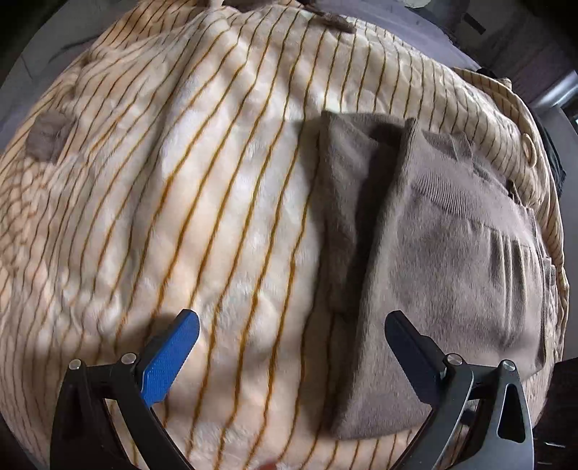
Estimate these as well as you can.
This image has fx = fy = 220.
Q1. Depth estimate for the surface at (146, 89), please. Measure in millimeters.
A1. approximately 125 mm

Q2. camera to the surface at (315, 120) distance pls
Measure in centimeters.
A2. approximately 16.3 cm

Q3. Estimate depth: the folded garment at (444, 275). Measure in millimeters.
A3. approximately 152 mm

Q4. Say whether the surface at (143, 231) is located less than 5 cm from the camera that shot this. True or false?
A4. false

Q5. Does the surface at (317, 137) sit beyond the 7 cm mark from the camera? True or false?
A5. true

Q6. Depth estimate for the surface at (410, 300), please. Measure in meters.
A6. approximately 0.138 m

